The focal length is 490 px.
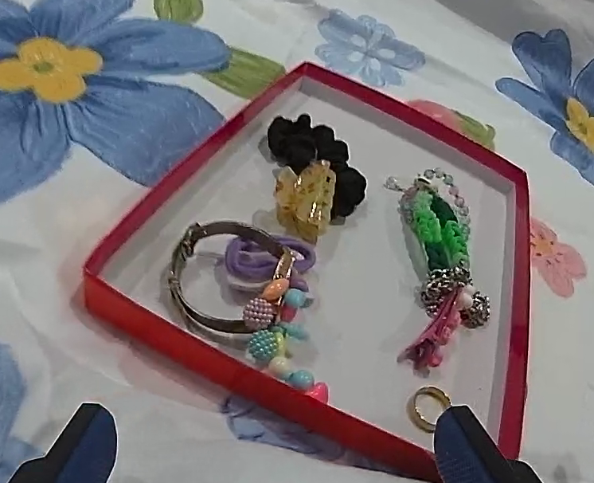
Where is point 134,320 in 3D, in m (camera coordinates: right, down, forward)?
(-0.068, 0.032, 0.197)

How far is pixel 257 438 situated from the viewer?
0.187 metres

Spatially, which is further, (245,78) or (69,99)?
(245,78)

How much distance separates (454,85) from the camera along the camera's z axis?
1.551 feet

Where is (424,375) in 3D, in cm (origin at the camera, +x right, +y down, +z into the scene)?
(6.6, 6.8, 24.3)

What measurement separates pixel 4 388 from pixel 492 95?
51.0 centimetres

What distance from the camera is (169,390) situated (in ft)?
0.635

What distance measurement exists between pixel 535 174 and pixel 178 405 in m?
0.396

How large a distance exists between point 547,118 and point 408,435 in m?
0.454

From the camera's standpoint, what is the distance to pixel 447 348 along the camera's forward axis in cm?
26.0

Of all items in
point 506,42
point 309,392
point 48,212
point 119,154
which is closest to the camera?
point 309,392

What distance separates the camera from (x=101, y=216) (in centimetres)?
23.7

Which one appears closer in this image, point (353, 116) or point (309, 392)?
point (309, 392)

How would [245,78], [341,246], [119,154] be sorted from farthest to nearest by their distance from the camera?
[245,78], [341,246], [119,154]

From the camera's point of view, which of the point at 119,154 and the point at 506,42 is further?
the point at 506,42

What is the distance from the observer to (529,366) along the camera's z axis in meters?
0.270

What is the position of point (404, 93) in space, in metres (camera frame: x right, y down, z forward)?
(0.102, -0.141, 0.445)

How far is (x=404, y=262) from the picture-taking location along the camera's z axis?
300 millimetres

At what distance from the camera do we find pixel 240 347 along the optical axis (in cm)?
22.2

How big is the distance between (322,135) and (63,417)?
25.3 cm

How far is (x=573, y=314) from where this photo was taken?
32.4 cm

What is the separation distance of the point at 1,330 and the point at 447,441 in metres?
0.153

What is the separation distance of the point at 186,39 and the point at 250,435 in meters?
0.319
